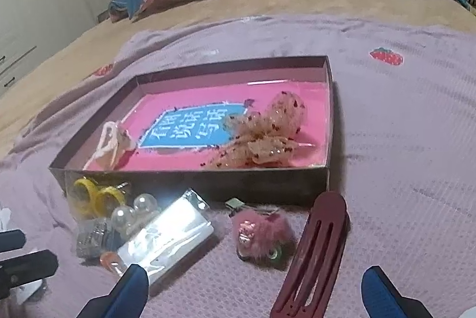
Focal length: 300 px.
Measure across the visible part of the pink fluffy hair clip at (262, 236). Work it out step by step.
Actual size: about 4.3 cm
Edges: (232, 234), (293, 240)
Apparent size = sqrt((293 - 232)^2 + (240 - 234)^2) = 61 px
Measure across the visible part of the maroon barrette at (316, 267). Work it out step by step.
Actual size: about 3.2 cm
Edges: (293, 258), (336, 275)
Apparent size = sqrt((336 - 293)^2 + (275 - 258)^2) = 46 px
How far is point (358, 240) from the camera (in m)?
0.203
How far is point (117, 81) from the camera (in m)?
0.469
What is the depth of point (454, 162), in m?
0.232
